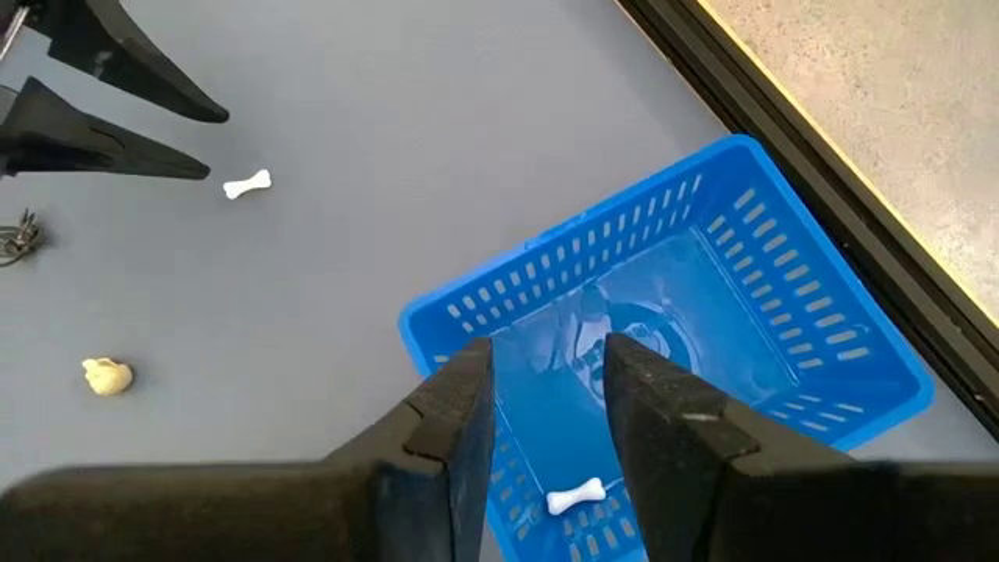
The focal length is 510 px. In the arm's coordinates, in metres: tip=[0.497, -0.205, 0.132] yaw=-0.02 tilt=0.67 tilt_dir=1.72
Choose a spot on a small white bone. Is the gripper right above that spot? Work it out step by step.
Small white bone: pixel (590, 492)
Where the gripper would land: (558, 405)
Offset right in the image ≈ 0.012 m
Offset up in the image ≈ -0.036 m
Image right, in the arm's axes = (cos(yaw), sin(yaw)) = (cos(-0.02), sin(-0.02)) = (1.000, -0.020)
Image up, in the arm's axes = (-sin(yaw), cos(yaw)) = (0.020, 1.000)
Move = offset right × image right + offset up × image up = 0.012 × (1.000, -0.020) + (-0.036) × (0.020, 1.000) = (0.011, -0.036) m
Target = tip + move = (0.497, -0.205) + (0.011, -0.036) = (0.508, -0.241) m
Length of the move = √(0.011² + (-0.036)²) = 0.038 m
Lined up (within 0.02 m)? 0.038 ≥ 0.02, so no
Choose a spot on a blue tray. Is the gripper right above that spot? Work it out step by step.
Blue tray: pixel (698, 266)
Where the gripper would land: (558, 405)
Offset right in the image ≈ 0.066 m
Offset up in the image ≈ 0.061 m
Image right, in the arm's axes = (cos(yaw), sin(yaw)) = (cos(-0.02), sin(-0.02)) = (1.000, -0.020)
Image up, in the arm's axes = (-sin(yaw), cos(yaw)) = (0.020, 1.000)
Move = offset right × image right + offset up × image up = 0.066 × (1.000, -0.020) + 0.061 × (0.020, 1.000) = (0.067, 0.060) m
Target = tip + move = (0.497, -0.205) + (0.067, 0.060) = (0.564, -0.145) m
Length of the move = √(0.067² + 0.060²) = 0.090 m
Lined up (within 0.02 m)? 0.090 ≥ 0.02, so no
